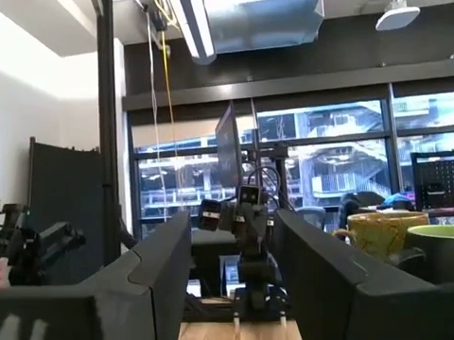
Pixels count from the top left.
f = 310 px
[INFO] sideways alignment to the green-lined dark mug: 21.2 centimetres to the right
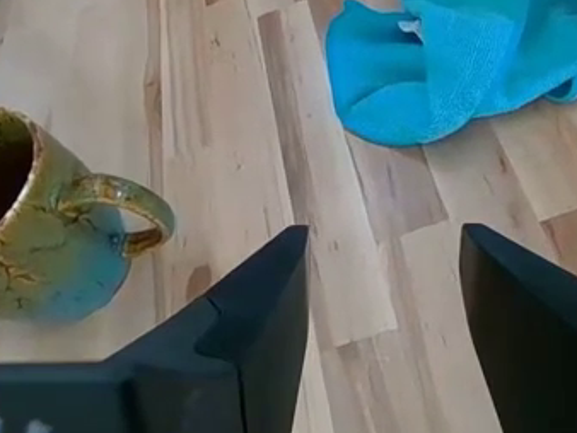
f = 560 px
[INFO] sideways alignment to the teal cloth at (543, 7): 11.5 centimetres to the right
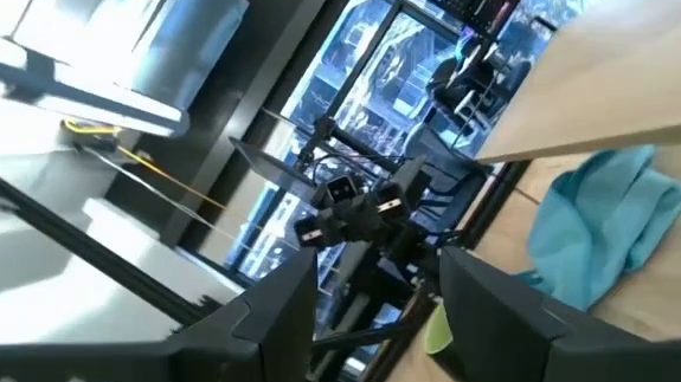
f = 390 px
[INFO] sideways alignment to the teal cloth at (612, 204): 25.8 centimetres to the right
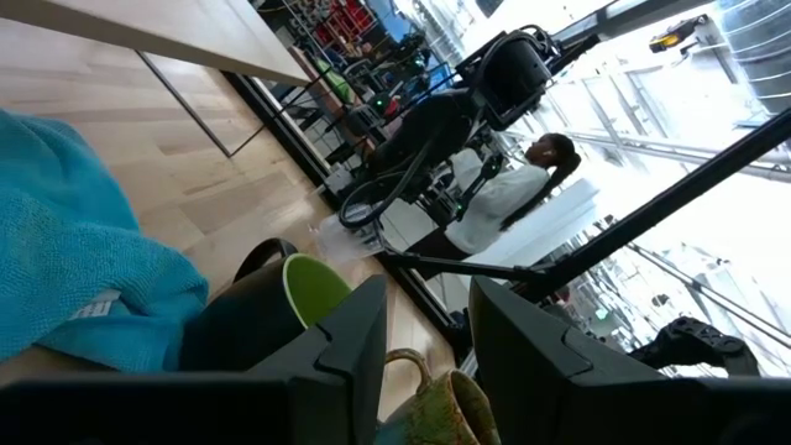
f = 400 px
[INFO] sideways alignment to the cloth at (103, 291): 16.9 centimetres to the left
